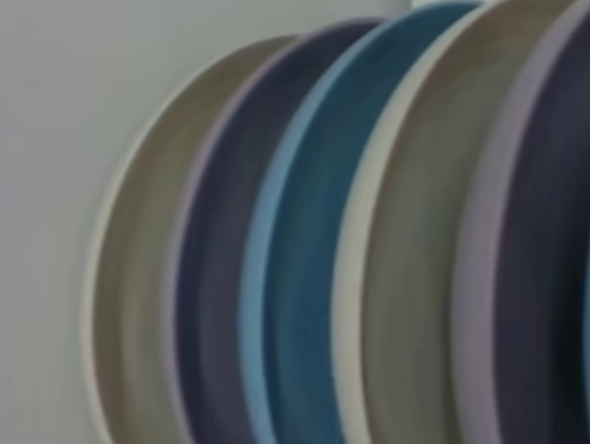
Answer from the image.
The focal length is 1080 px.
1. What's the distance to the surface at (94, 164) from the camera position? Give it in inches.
17.5 in
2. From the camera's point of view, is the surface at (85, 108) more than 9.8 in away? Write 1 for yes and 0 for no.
1
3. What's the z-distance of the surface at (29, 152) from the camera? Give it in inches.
17.0 in
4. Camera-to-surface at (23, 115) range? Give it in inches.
16.9 in
